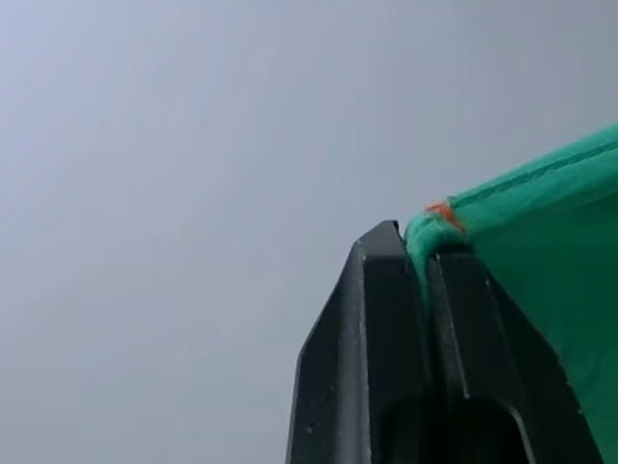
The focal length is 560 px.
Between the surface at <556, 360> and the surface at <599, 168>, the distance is 0.028 m.
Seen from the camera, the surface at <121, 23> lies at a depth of 0.542 m.
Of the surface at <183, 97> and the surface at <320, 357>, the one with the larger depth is the surface at <183, 97>.
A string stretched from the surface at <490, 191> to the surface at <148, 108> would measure 0.507 m.
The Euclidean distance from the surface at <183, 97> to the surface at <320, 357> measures 0.508 m.
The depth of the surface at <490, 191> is 0.083 m.
